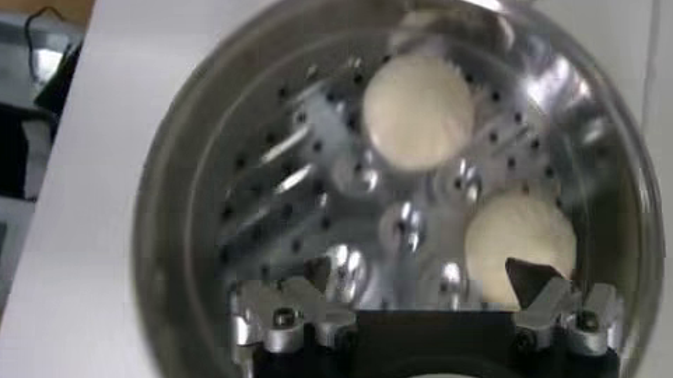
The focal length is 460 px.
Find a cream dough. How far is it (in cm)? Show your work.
Pixel: (419, 105)
Edge pixels: (378, 71), (457, 150)
Apparent size = sqrt((457 - 378)^2 + (150 - 71)^2) = 112 px
True size ≈ 7.5 cm
Distance = focal length * true size / apparent size = 460 * 7.5 / 112 = 30.8 cm
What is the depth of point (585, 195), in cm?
31.6
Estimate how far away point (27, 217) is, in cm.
85.6
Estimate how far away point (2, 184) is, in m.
0.83
